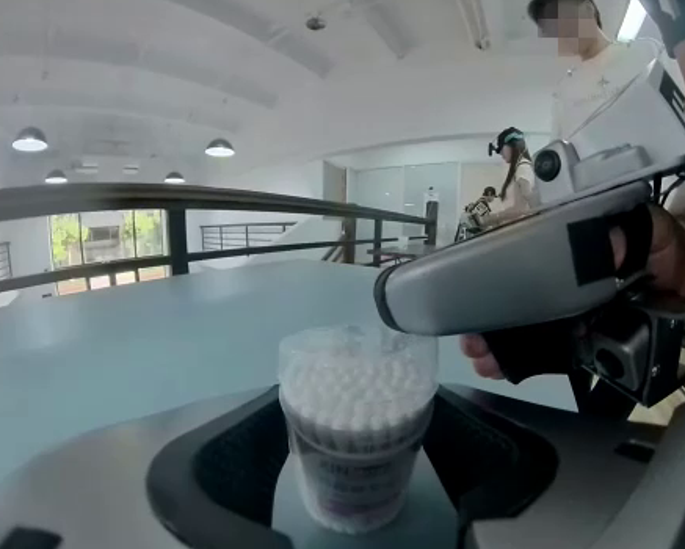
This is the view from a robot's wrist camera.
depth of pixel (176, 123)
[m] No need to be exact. about 4.22 m
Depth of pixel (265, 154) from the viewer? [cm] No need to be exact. about 484 cm
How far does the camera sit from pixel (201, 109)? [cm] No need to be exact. about 407 cm
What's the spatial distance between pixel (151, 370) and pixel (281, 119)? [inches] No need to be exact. about 220 in
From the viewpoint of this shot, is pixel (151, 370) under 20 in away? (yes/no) yes
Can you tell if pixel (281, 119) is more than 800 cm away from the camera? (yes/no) no
